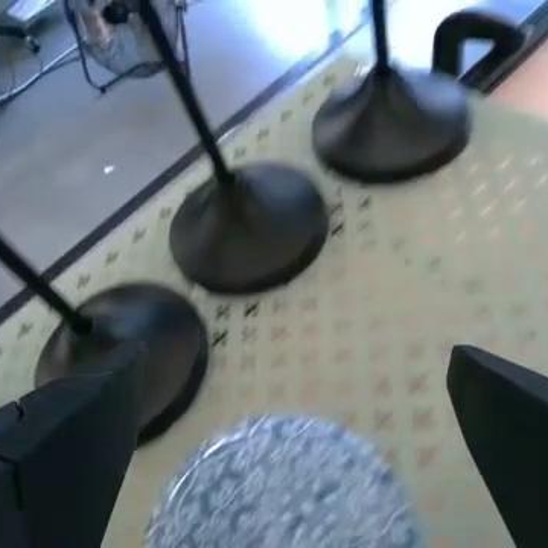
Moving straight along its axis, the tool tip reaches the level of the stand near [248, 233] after 8.3 cm.
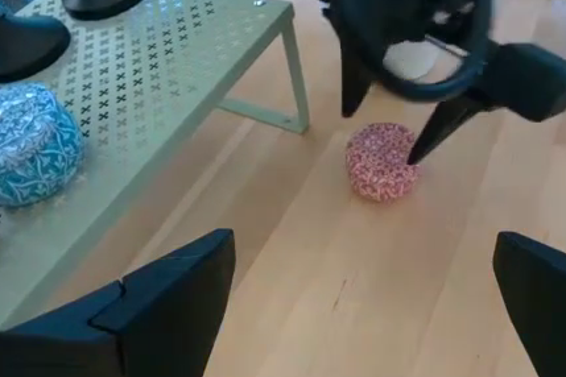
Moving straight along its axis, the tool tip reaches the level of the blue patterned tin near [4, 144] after 9.4 cm.
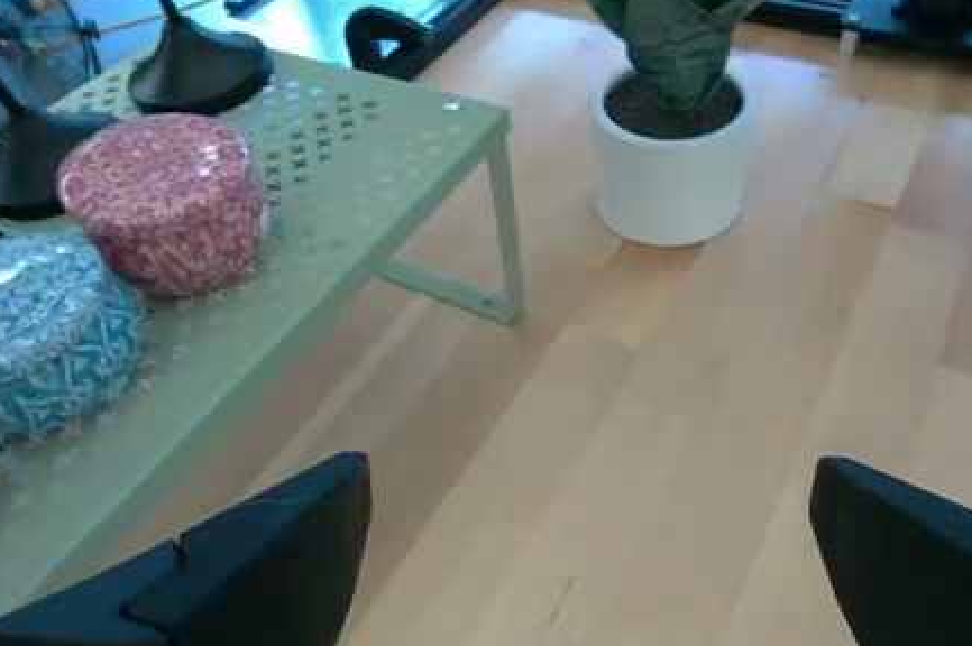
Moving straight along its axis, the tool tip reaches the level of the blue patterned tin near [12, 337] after 9.5 cm.
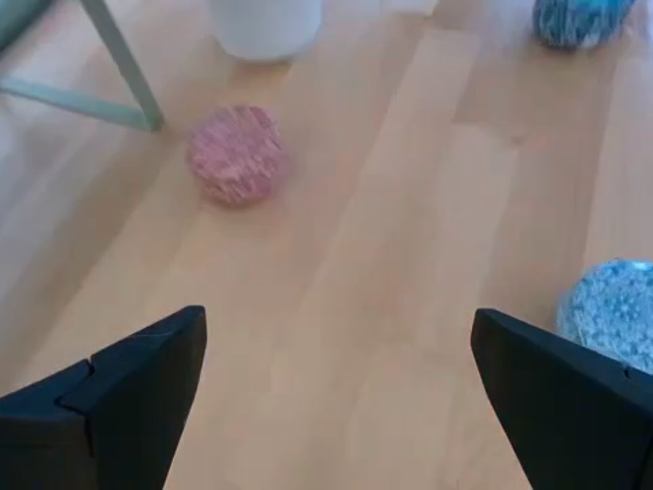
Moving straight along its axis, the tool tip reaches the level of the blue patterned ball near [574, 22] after 24.8 cm.
